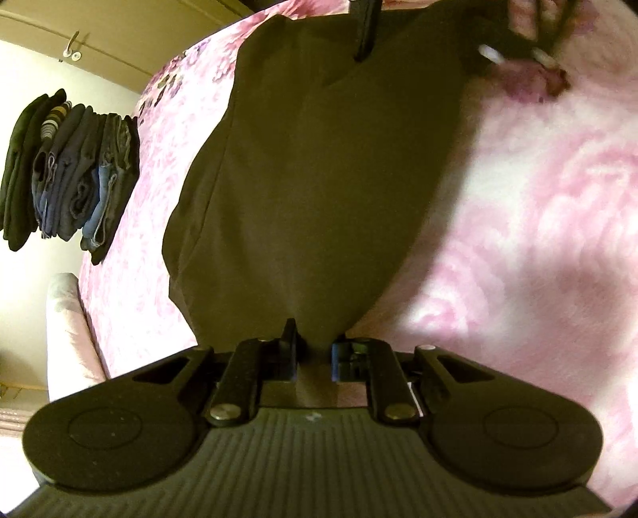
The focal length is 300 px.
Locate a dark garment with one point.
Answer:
[319,179]

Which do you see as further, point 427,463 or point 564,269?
point 564,269

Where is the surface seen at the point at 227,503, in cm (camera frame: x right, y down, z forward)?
(-1.6, 4.2, 3.7)

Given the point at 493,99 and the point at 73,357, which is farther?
the point at 73,357

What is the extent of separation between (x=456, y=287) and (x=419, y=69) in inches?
5.16

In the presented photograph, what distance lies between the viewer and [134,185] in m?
0.503

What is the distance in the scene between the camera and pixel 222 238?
23.0 centimetres

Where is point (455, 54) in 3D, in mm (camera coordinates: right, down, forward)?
(86, -131, 140)

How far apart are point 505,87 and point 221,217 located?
228 mm

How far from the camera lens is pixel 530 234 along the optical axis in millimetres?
120

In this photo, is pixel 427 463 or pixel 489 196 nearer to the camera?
pixel 427 463

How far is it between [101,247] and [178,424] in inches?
27.25

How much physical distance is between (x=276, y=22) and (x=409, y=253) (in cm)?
26.5

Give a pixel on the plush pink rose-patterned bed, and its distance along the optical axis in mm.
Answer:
(518, 238), 124 mm

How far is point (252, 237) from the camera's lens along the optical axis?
216 millimetres

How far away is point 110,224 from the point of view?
0.530 m

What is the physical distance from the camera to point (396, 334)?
0.521 feet

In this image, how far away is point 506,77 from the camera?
0.130m

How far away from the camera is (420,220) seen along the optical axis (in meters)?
0.158
